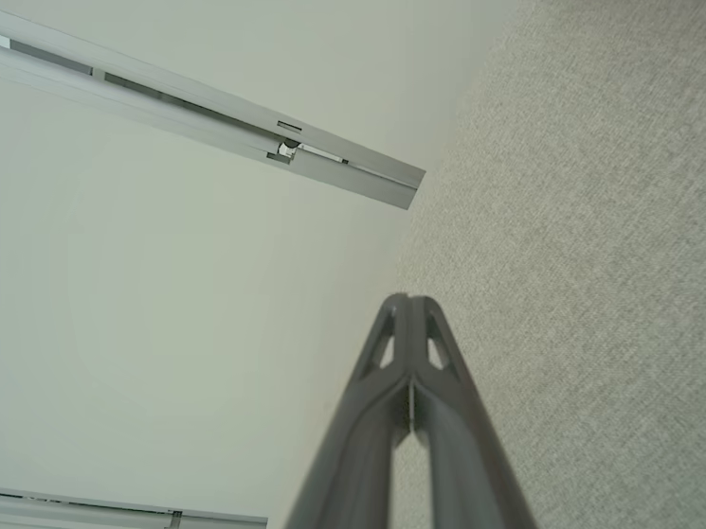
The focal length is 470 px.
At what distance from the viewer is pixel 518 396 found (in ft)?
0.673

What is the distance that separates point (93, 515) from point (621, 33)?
3.184 ft

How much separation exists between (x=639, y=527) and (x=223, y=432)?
700 mm

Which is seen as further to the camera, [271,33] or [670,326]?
[271,33]

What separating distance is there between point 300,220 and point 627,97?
1.471ft

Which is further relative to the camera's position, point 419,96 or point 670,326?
point 419,96

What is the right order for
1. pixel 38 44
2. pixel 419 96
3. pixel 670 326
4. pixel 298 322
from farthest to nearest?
pixel 298 322, pixel 419 96, pixel 38 44, pixel 670 326

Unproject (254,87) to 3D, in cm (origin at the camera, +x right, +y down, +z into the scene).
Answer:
(-10.5, -19.2, 52.0)

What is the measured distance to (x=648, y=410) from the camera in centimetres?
14.5

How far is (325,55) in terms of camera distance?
20.29 inches

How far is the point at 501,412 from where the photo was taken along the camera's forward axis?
213 mm

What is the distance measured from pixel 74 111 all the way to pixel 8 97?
0.211ft

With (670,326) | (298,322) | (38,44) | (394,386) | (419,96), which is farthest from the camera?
(298,322)

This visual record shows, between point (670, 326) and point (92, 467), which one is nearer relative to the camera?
point (670, 326)

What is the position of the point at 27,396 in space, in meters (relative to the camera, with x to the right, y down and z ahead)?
(-0.461, 0.189, 0.692)

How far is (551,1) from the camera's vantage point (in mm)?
279

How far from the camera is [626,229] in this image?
0.560 ft

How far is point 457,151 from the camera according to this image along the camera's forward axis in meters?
0.350

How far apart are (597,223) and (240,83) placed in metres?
0.436

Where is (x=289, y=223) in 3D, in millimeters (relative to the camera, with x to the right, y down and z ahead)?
(-78, -51, 600)

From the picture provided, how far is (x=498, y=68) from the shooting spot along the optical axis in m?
0.322

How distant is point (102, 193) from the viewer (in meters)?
0.564

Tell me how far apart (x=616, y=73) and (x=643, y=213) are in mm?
76
